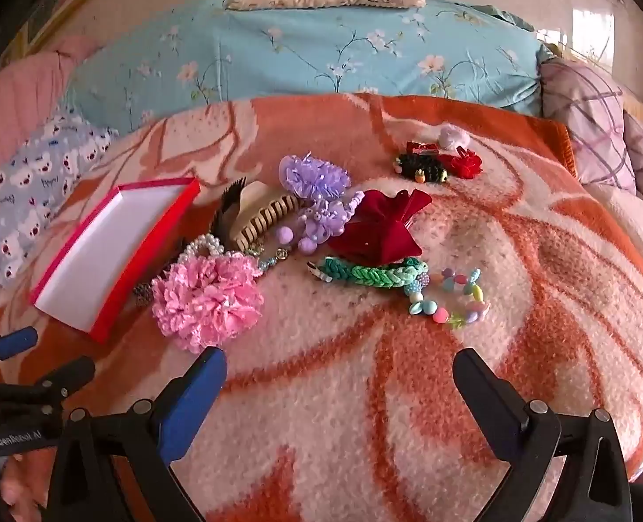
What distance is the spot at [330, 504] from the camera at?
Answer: approximately 9.9 cm
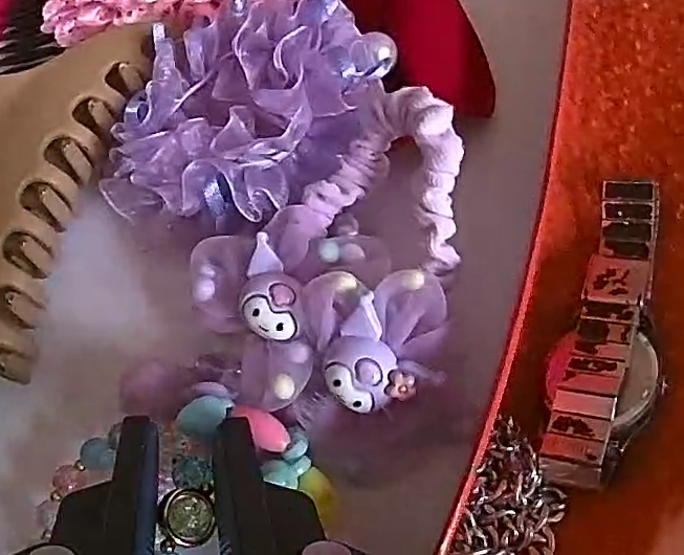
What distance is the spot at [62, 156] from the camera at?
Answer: approximately 16.2 cm
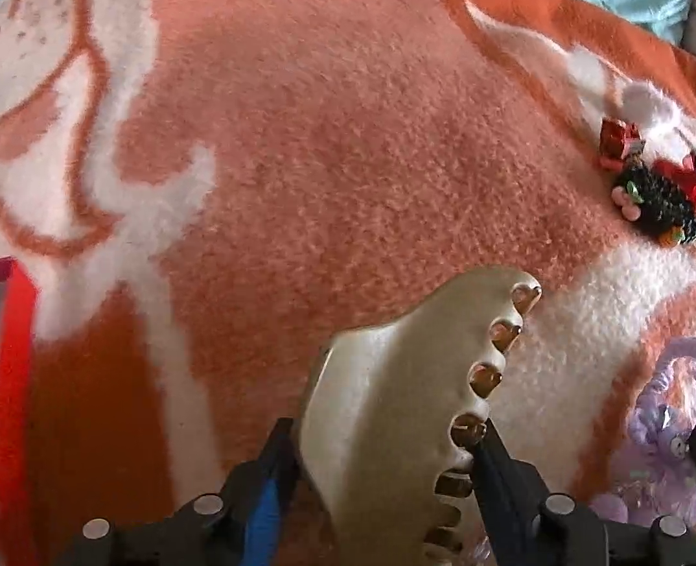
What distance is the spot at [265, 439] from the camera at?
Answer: approximately 12.7 cm
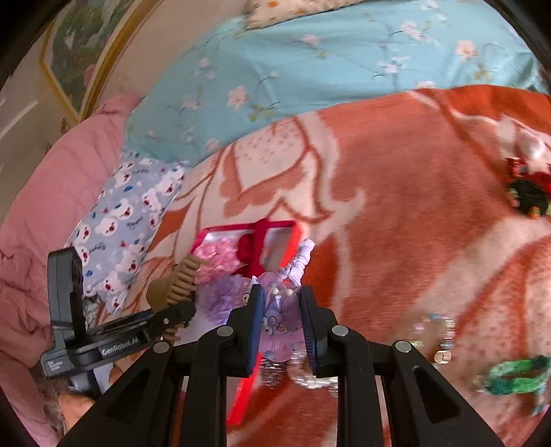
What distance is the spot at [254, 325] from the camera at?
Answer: approximately 8.3 cm
